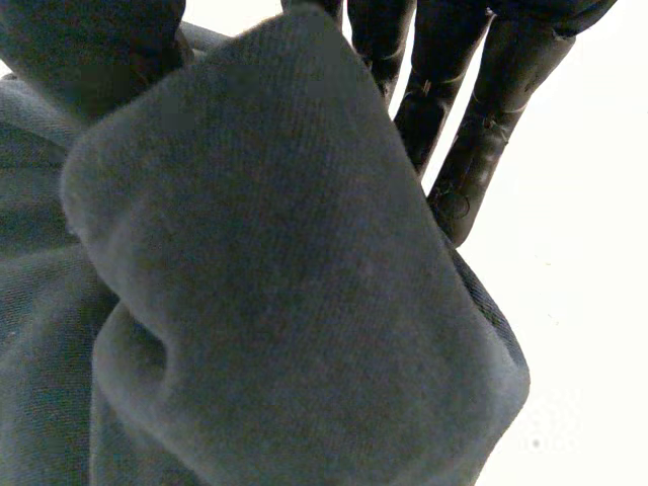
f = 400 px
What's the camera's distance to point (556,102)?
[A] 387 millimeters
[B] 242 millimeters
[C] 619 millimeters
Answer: [C]
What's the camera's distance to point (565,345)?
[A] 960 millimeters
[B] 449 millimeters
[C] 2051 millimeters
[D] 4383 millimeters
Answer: [B]
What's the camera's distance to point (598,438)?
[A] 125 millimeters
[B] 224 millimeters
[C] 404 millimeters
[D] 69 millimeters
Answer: [C]
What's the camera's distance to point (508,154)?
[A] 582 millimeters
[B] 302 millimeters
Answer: [A]
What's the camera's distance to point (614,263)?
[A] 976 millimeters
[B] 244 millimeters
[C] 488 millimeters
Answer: [C]
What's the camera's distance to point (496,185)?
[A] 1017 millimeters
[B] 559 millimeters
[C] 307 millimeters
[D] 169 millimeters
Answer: [B]
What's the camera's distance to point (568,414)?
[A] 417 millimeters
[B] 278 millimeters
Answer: [A]
